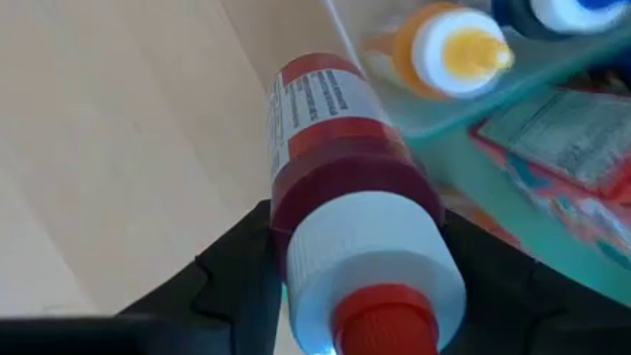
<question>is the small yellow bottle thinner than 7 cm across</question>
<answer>yes</answer>
